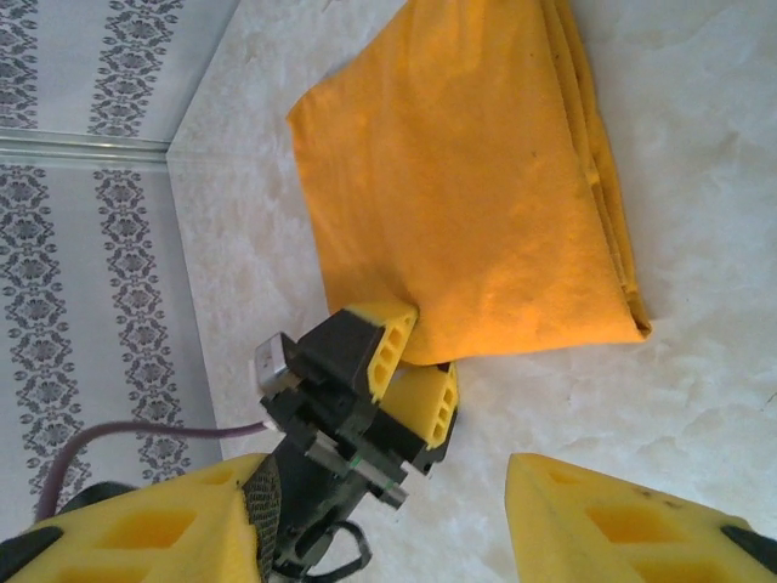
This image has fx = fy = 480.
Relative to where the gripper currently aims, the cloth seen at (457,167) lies 3.7 cm to the right and 2.3 cm up.
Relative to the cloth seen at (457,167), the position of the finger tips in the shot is lower.
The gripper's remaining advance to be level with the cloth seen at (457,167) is 19.5 cm.
